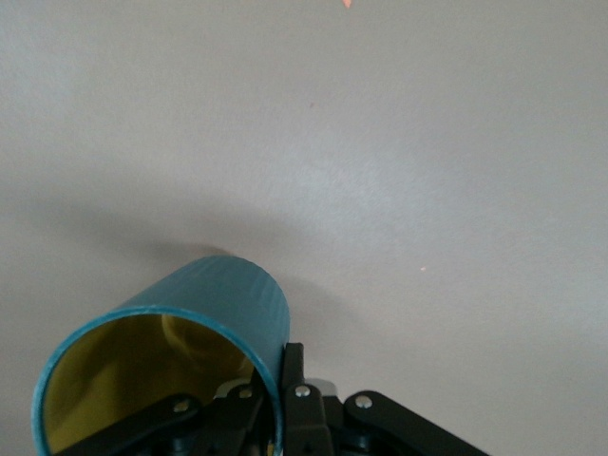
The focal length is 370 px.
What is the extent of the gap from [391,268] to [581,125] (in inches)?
6.80

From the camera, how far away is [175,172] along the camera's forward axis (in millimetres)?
242

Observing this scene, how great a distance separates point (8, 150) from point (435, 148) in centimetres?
28.2

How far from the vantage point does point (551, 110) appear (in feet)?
0.855

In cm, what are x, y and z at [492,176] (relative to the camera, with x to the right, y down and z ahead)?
(13.2, -3.8, 26.0)

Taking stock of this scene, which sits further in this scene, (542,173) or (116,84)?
(542,173)

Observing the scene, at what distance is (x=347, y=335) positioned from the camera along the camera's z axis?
25.8cm

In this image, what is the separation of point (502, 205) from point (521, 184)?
2.1 cm

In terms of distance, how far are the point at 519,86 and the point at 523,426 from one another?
24.9 centimetres

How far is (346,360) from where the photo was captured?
259 mm

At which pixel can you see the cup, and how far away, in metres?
[170, 365], 0.193 metres

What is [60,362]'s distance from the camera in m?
0.119

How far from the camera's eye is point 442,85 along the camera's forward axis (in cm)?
25.3

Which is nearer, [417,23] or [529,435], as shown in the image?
[417,23]

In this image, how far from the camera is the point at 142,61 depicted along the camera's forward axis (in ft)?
0.776

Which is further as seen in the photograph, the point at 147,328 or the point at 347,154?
the point at 347,154

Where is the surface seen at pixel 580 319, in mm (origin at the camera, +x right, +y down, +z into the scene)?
(205, 67, 272)

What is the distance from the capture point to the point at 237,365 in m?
0.208
